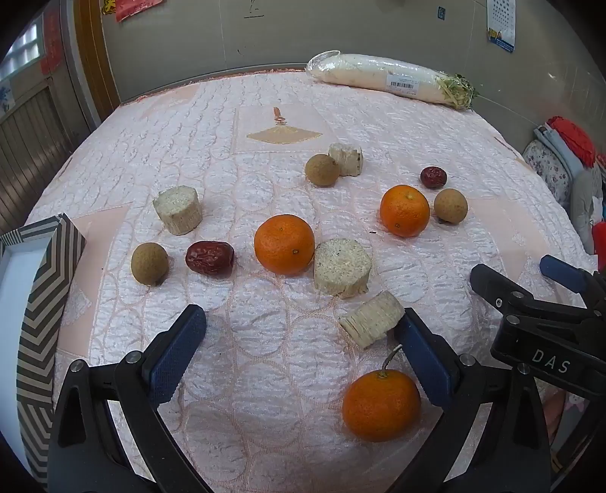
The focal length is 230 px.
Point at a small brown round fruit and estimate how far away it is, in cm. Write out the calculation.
Location: (322, 170)
Edge pixels: (306, 162), (337, 178)
Span in pixels = √((337 - 306)² + (178 - 162)²) = 35 px
Physical span ≈ 2.5 cm
Distance = focal length × physical span / span in pixels = 230 × 2.5 / 35 = 16.4 cm
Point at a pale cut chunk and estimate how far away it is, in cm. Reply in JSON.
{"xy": [177, 206], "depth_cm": 13.5}
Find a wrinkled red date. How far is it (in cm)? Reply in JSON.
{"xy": [205, 257], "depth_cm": 11.7}
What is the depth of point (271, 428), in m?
0.08
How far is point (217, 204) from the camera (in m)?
0.16
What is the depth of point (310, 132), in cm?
22.4
